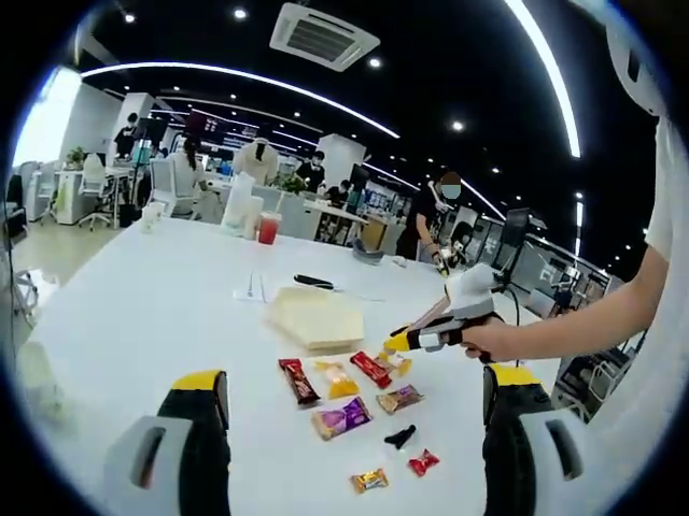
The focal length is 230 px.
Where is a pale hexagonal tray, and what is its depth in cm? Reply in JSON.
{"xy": [315, 318], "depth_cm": 49.3}
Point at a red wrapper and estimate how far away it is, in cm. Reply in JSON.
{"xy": [369, 368], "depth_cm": 38.0}
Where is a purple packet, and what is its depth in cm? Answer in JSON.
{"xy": [341, 416], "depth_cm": 25.5}
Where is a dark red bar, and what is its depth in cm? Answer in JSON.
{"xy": [296, 382], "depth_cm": 29.3}
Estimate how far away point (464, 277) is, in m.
0.297
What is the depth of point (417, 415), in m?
0.303
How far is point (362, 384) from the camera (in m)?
0.349
